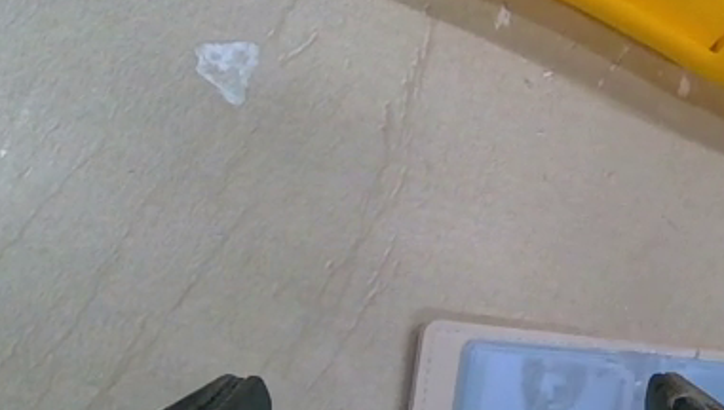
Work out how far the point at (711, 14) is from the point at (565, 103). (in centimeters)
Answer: 5
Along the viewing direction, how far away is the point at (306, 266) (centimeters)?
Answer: 23
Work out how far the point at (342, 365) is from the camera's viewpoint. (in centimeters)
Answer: 24
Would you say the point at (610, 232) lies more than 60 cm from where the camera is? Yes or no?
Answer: No.
